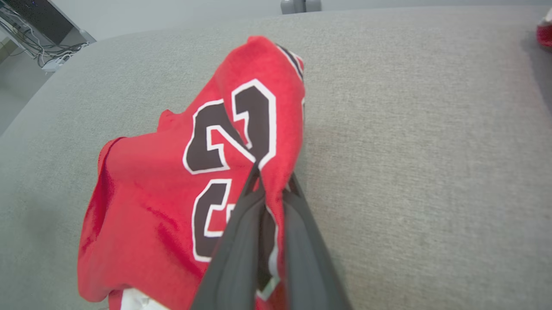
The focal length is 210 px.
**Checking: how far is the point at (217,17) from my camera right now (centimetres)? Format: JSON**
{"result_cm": 67.8}

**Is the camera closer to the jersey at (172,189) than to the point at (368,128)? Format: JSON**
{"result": true}

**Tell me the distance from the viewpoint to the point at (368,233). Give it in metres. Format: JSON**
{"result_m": 0.143}

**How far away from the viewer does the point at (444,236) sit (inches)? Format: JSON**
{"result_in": 5.2}

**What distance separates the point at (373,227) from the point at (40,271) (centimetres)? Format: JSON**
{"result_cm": 32.7}

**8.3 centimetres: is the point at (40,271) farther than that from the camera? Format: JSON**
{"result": true}

